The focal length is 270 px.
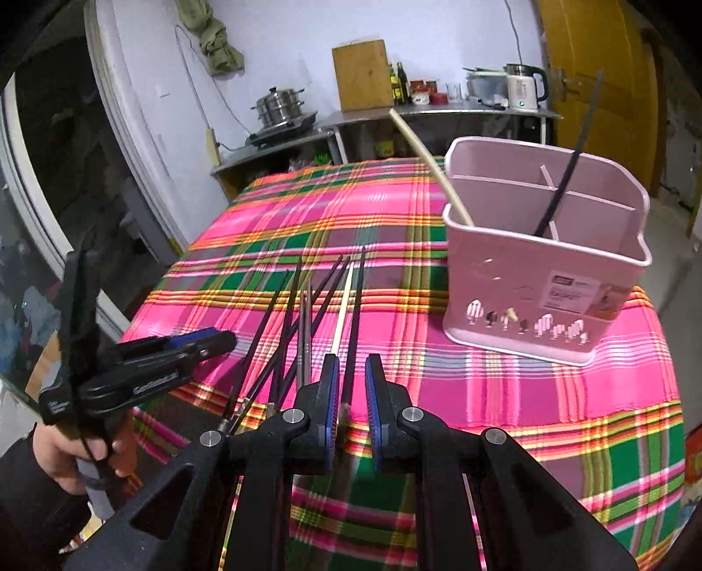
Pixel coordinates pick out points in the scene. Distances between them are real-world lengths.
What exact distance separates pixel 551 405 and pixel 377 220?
30.4 centimetres

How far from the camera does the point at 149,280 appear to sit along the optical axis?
6.390 ft

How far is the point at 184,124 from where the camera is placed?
3.300 ft

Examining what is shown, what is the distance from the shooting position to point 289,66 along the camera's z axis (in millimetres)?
1177

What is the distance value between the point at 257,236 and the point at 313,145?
1.003 metres

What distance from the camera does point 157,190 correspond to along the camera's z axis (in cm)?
102.0

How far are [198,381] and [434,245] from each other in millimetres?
306

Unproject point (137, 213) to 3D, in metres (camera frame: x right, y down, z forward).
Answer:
(-1.577, -0.609, 1.491)

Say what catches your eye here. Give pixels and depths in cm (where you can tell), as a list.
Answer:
- yellow door [587,85]
- pink utensil holder [543,272]: 13.0 cm

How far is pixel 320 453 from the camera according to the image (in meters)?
0.067

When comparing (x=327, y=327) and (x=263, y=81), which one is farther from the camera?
(x=263, y=81)

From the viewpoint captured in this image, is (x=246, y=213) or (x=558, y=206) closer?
(x=558, y=206)

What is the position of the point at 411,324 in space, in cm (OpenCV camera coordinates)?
(5.5, 2.6, 23.5)

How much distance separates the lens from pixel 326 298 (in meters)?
0.284

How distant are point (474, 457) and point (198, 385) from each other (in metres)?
0.269

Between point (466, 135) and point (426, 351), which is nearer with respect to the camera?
point (426, 351)

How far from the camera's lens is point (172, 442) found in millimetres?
196

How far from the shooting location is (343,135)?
1.159m
